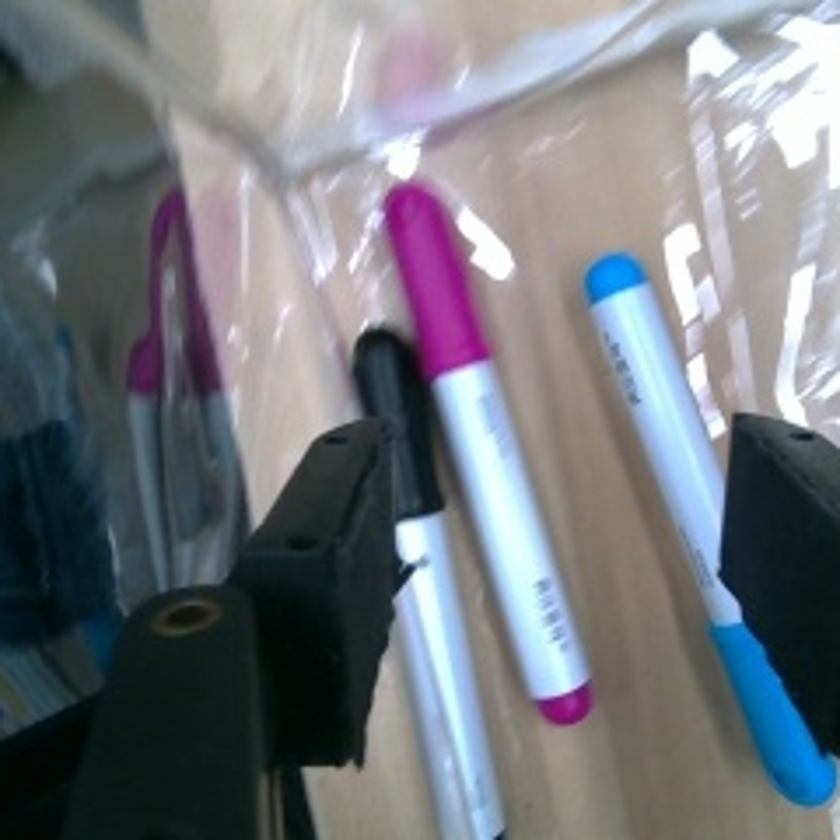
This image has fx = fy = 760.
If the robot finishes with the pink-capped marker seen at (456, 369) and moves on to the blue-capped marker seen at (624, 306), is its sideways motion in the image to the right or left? right
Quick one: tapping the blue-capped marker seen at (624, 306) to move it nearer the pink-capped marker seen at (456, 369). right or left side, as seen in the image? right
